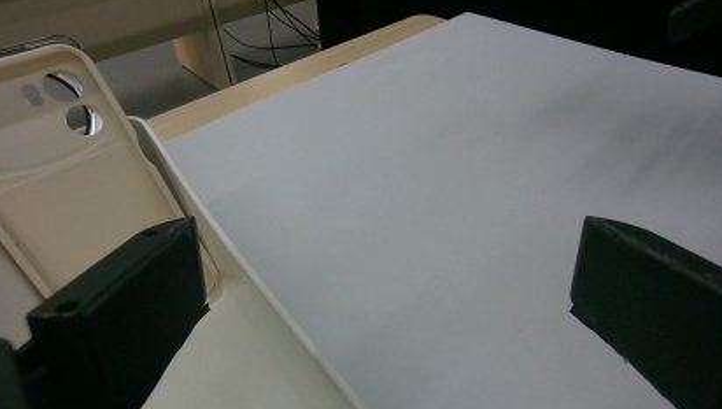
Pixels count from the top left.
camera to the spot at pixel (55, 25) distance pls 124.5 centimeters
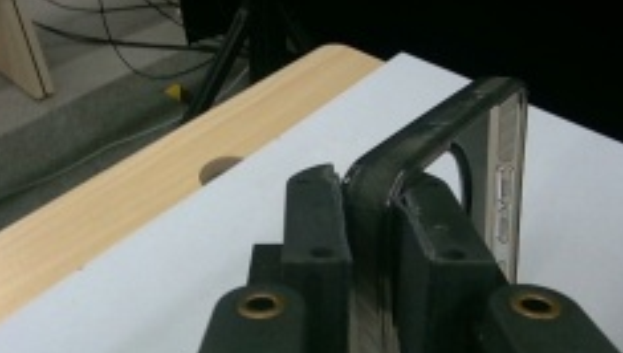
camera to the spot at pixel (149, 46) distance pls 194.1 centimeters
